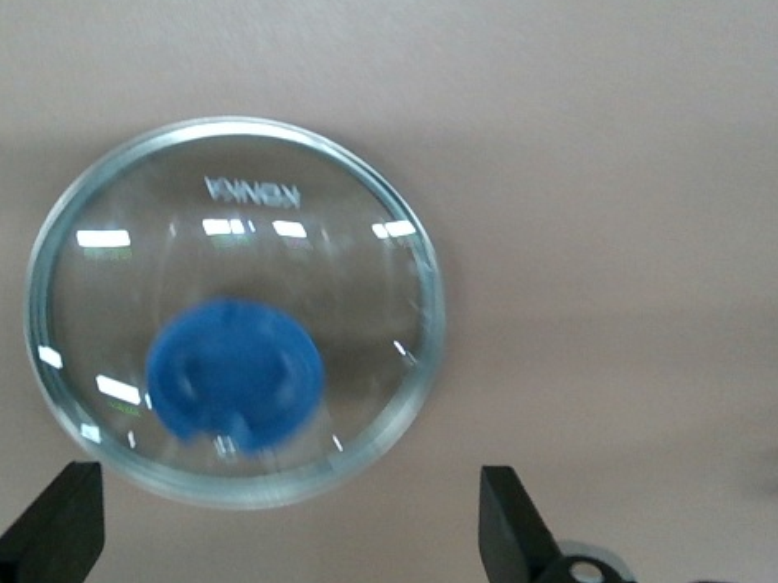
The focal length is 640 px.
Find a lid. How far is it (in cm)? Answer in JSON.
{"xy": [236, 312], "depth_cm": 21.6}
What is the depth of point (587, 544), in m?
0.323
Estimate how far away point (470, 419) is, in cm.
29.7
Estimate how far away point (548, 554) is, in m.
0.114
